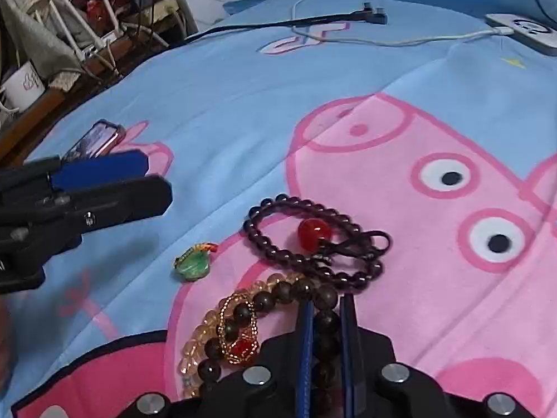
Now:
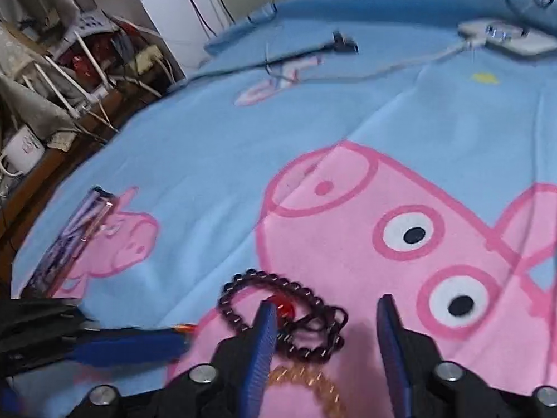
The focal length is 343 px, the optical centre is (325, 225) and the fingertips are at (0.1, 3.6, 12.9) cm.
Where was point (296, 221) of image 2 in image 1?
[329, 156]
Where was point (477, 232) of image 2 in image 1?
[510, 183]
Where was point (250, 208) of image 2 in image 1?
[279, 143]
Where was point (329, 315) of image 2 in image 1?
[368, 242]
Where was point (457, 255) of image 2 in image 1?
[493, 200]
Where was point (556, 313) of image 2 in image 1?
out of view
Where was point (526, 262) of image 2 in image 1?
[556, 213]
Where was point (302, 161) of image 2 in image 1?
[335, 105]
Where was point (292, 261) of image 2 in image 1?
[327, 190]
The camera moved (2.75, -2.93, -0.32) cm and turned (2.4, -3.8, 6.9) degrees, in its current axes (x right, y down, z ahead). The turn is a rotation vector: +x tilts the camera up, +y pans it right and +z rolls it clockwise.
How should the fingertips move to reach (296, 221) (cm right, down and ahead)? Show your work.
Match in image 1: (329, 156)
Lens distortion: small
Corrected for the turn = (329, 156) rotated by (-2.4, 3.8, -6.9) degrees = (344, 169)
Disparity in y = 169 - 221 = -52 px
Pixels from centre = 169 - 225 = -56 px
Depth = (focal length * move down - pixels from centre * move ahead) / disparity = (343 * (-2.93) - (-56) * (-0.32)) / (-52) = (-1004.99 - 17.92) / (-52) = -1022.91 / (-52) = 19.7 cm
Right of the camera = (x - centre x) * depth / focal length = (296 - 325) * 19.7 / 343 = -1.7 cm
Down from the camera = (y - centre y) * depth / focal length = (221 - 225) * 19.7 / 343 = -0.2 cm
Offset = (right, down, depth) - fingertips = (-1.7, -0.2, 19.7) - (0.1, 3.6, 12.9) = (-1.8, -3.8, 6.8) cm
Would closing now pinch that exact spot? no
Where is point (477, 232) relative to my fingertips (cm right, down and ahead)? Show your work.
Match in image 1: (510, 183)
Lens distortion: too large to triangulate
Depth by eye ~ 14.8 cm
Right of the camera ~ 7.1 cm
Down from the camera ~ 0.3 cm
Offset = (right, down, depth) - fingertips = (7.1, 0.3, 14.8) - (0.1, 3.6, 12.9) = (7.0, -3.3, 1.9) cm
Would closing now pinch that exact spot? no
